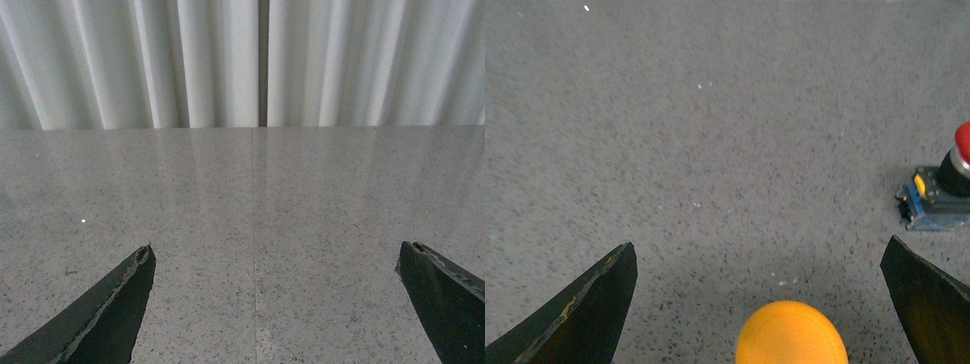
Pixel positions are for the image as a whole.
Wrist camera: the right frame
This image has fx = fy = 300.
Question: tool tip to the yellow button at x=791, y=333, distance please
Answer in cm.
Answer: around 3.2 cm

